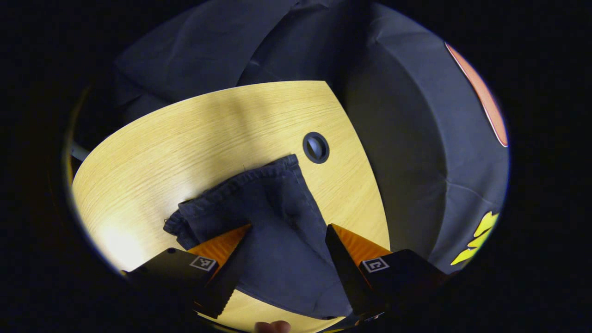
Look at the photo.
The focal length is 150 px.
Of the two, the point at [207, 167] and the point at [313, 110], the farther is the point at [313, 110].
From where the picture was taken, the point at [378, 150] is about 30.5cm away.
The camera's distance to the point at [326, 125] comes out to 27.2cm.
